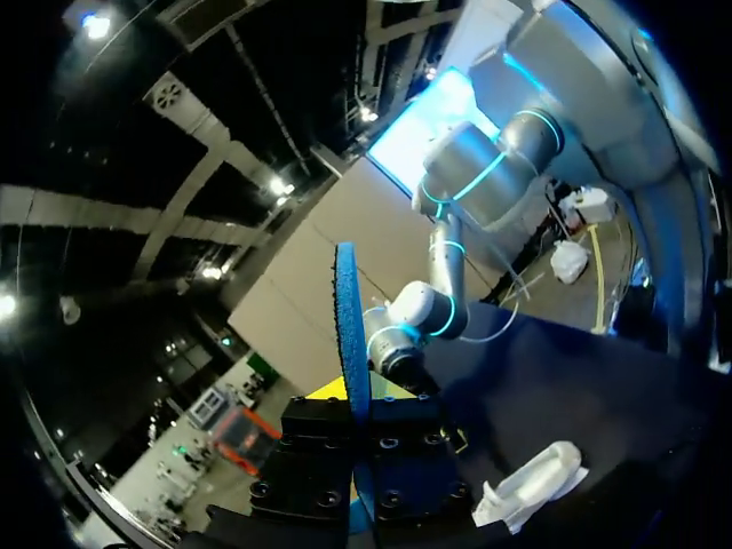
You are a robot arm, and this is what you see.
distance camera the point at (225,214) Close to 5.24 metres.
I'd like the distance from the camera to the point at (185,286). Roughly 5.72 metres from the viewpoint.
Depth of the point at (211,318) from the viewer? 6.52 metres, roughly.
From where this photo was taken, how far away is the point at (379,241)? Around 2.20 metres.
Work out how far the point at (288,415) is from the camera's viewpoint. It's about 0.07 metres away.
